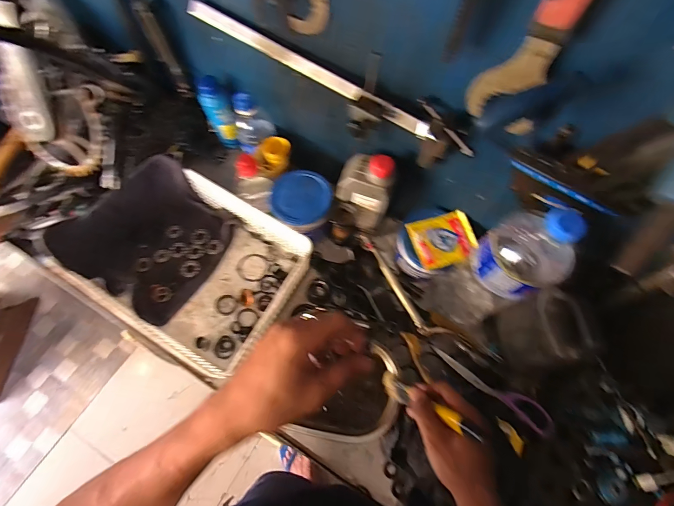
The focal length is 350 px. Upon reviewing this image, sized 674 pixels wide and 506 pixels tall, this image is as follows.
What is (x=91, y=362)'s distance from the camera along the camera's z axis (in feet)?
4.34

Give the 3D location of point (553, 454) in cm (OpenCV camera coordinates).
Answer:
(30.5, 28.4, 49.1)

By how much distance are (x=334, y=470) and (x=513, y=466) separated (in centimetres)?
24.6

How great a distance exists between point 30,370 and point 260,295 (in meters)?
1.30

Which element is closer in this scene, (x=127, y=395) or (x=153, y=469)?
(x=153, y=469)

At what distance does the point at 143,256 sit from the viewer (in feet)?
1.98

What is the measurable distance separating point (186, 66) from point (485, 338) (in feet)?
2.35

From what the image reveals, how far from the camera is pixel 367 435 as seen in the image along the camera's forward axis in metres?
0.51

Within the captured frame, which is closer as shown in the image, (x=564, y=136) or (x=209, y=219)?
(x=564, y=136)

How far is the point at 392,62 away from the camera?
43.2 centimetres

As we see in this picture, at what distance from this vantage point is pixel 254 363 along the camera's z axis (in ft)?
0.96

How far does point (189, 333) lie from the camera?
573 mm

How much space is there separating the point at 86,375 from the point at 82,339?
14.5cm

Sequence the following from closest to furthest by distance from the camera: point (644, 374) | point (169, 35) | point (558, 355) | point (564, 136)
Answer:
point (564, 136)
point (558, 355)
point (644, 374)
point (169, 35)

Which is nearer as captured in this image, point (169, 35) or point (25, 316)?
point (169, 35)

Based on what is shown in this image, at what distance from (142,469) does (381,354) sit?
0.35 m

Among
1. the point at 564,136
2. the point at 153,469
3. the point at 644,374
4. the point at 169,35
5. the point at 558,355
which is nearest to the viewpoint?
the point at 153,469

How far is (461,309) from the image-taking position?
1.929 feet

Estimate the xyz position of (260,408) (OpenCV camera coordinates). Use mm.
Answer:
(-62, 125, 281)

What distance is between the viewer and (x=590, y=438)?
0.48m

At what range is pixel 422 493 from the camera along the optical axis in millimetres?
474

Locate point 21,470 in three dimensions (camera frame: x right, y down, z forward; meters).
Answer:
(-1.078, 0.743, 1.189)

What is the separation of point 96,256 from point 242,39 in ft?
1.30
